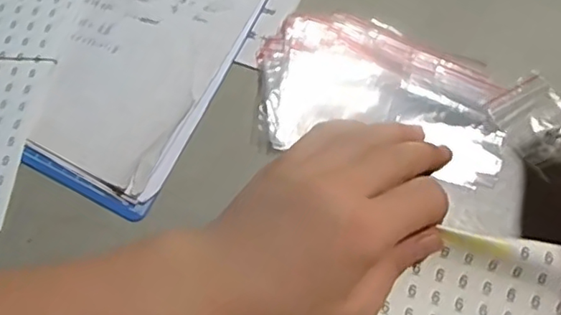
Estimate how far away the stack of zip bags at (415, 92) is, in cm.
34.0
